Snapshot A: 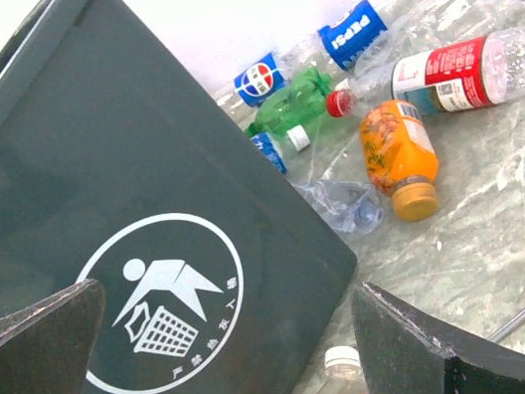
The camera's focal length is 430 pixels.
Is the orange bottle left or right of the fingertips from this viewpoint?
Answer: Right.
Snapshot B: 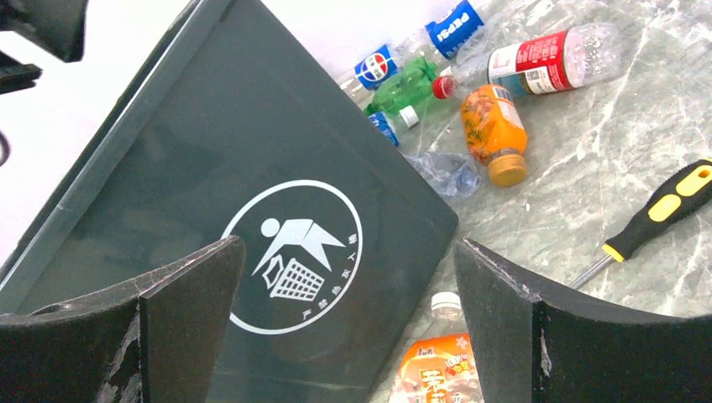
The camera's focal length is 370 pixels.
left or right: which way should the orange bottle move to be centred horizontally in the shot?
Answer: Left.
